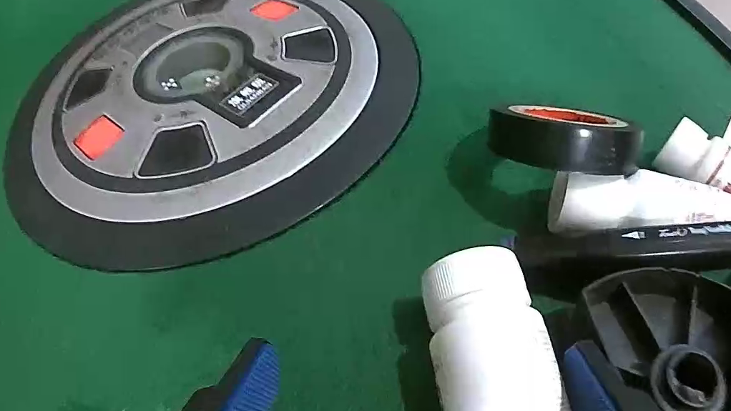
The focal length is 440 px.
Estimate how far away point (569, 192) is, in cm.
14.6
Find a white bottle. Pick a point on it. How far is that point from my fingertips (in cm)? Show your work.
Where the fingertips would meet: pixel (418, 338), depth ~ 13.1 cm
White bottle: pixel (492, 352), depth ~ 10.2 cm
Ahead = object depth - fingertip depth = 10.2 - 13.1 = -2.9 cm
Right of the fingertips ~ 1.8 cm
Down from the fingertips ~ -0.4 cm
Distance = sqrt(ahead**2 + right**2 + down**2) = sqrt((-2.9)**2 + 1.8**2 + (-0.4)**2) = 3.4 cm
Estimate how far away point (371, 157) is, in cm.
17.6
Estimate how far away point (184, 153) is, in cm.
16.4
